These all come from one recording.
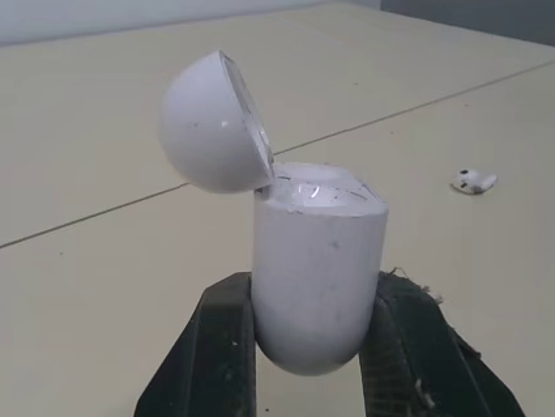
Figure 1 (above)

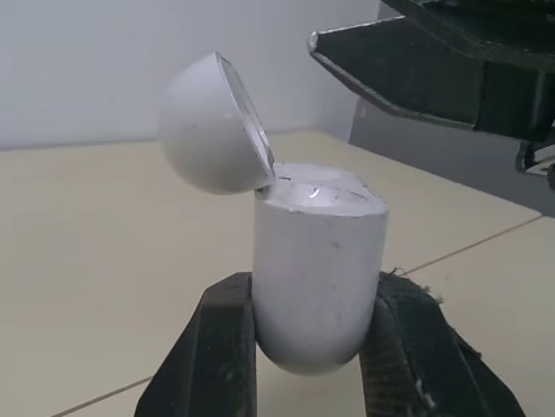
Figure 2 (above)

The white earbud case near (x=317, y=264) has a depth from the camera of 7.5 cm.
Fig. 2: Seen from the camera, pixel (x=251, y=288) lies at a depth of 8.4 cm.
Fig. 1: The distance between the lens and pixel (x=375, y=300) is 8.0 cm.
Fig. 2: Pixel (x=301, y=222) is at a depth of 7.4 cm.
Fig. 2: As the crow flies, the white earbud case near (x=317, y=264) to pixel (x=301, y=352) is 1.5 cm.
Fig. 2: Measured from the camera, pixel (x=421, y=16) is 8.5 cm away.
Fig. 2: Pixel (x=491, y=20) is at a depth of 8.0 cm.
